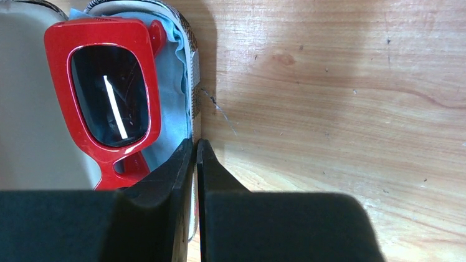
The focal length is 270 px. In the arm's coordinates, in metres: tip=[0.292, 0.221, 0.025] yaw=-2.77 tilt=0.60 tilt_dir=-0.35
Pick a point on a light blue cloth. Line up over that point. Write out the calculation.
Light blue cloth: pixel (171, 62)
Spot straight below the gripper: (202, 139)
Error right in the image ≈ -0.008 m
Error up in the image ≈ 0.048 m
Image right, in the arm's axes = (cos(yaw), sin(yaw)) = (cos(-2.77), sin(-2.77)) = (-0.932, -0.363)
Image up, in the arm's axes = (-sin(yaw), cos(yaw)) = (0.363, -0.932)
Move = error right · image right + error up · image up = -0.008 · (-0.932, -0.363) + 0.048 · (0.363, -0.932) = (0.025, -0.042) m
Goal = tip + move = (0.292, 0.221) + (0.025, -0.042) = (0.317, 0.179) m
Length of the move = √(0.025² + (-0.042)²) = 0.049 m
Already lined up (within 0.02 m)? 0.049 ≥ 0.02, so no
